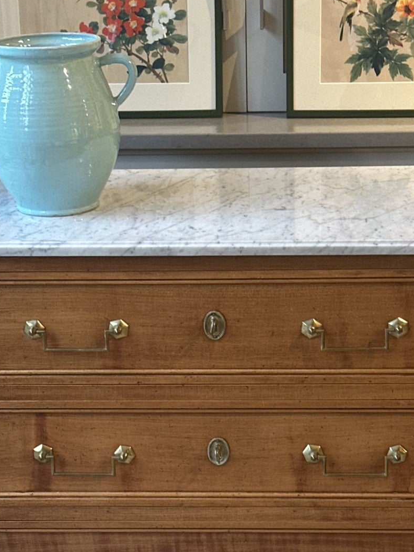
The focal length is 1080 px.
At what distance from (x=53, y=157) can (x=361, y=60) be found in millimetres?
854

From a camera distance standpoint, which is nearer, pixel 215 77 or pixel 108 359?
pixel 108 359

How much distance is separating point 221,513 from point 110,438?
221mm

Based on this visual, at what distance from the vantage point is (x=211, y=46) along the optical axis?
2327 mm

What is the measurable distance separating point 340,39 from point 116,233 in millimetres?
858

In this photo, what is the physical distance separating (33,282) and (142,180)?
0.40 meters

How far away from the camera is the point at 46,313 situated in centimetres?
170

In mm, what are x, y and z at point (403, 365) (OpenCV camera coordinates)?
(305, 139, 1681)

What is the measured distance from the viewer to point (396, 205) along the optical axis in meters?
1.80

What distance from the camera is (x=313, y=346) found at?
1.68 meters

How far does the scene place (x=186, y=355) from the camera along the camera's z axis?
170 cm

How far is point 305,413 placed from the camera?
1.71 meters

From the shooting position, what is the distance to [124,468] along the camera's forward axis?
1.76 metres

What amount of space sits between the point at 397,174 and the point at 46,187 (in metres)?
0.65

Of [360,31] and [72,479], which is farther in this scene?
[360,31]

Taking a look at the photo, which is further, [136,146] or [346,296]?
[136,146]

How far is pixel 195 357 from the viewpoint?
1.70 metres

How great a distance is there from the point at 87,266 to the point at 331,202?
1.45ft

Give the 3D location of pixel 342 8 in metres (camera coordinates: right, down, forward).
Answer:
(0.28, -0.56, 2.28)

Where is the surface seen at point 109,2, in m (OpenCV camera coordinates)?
(-0.21, -0.57, 2.32)

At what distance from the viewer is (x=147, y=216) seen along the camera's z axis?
1.77m
